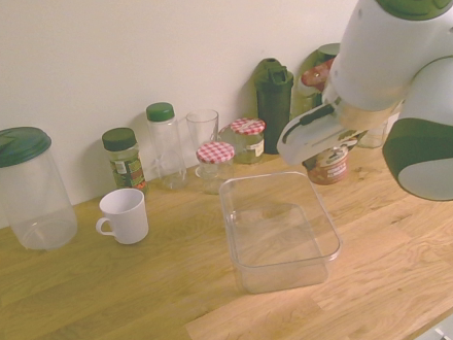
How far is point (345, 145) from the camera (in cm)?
66.1
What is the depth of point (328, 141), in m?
0.55
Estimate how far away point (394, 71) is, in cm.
38.6
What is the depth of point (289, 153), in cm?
52.4
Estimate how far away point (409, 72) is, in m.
0.39
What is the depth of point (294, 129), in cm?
49.4
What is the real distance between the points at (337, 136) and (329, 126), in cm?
4.5
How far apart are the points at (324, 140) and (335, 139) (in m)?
0.02
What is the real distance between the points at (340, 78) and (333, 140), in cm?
12.1
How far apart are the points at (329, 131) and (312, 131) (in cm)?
2.6
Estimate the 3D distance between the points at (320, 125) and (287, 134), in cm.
4.5
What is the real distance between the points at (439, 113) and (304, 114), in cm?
18.2
